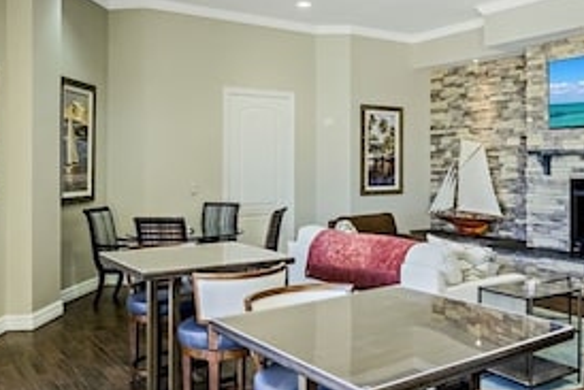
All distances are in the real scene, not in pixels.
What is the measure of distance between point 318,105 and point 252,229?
1.90 metres

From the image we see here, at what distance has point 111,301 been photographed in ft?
21.3

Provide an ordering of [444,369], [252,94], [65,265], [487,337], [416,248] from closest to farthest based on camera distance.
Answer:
[444,369] → [487,337] → [416,248] → [65,265] → [252,94]

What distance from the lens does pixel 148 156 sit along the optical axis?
23.6ft

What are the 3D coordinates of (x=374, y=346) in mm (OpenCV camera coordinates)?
(267, 473, 1875)

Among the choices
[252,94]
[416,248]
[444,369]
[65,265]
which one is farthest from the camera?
[252,94]

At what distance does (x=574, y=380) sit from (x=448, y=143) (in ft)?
18.3

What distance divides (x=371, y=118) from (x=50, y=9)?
4.24 metres

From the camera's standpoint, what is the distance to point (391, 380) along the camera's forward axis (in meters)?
1.55

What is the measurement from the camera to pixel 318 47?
320 inches

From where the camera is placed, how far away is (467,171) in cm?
801

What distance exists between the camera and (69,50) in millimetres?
6303

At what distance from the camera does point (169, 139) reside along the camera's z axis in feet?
23.9

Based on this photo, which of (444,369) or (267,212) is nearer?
(444,369)

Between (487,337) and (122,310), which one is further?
(122,310)

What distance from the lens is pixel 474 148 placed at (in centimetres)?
796

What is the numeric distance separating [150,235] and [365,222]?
2.51 meters

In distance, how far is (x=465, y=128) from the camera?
833 cm

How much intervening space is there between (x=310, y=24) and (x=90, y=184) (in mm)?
3430

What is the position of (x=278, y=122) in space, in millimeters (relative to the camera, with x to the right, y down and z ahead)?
(-135, -956, 7896)

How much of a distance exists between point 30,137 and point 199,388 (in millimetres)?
2652

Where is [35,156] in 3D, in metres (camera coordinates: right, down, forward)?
(-2.08, -0.33, 5.33)

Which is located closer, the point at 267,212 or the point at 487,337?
the point at 487,337
